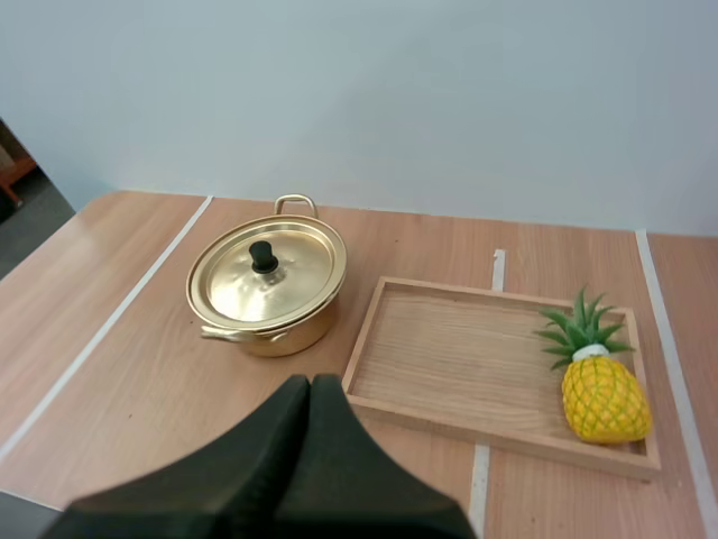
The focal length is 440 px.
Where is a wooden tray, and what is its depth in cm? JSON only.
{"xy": [450, 362], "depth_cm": 42.8}
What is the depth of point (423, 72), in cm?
46.7
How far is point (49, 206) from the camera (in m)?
2.047
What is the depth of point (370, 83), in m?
0.492
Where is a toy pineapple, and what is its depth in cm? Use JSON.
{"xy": [607, 410], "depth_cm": 32.2}
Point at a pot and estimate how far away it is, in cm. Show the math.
Pixel: (265, 283)
Opposite edges: (202, 332), (342, 240)
Span in pixels = √((342 − 202)² + (332 − 240)²) = 168 px
Actual span ≈ 17.2 cm
Distance = focal length × actual span / span in pixels = 440 × 17.2 / 168 = 45.0 cm
